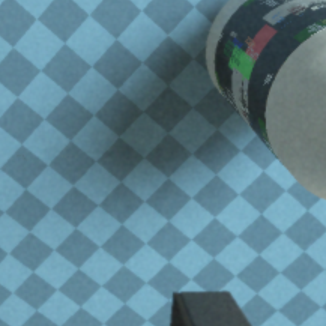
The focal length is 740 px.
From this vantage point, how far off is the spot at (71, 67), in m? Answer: 0.298
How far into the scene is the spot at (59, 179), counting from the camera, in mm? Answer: 315
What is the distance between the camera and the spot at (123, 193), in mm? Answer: 323
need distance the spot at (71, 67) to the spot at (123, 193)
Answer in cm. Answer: 6.0
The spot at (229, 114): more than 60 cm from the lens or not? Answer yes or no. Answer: No.
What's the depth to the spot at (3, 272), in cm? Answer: 32.7
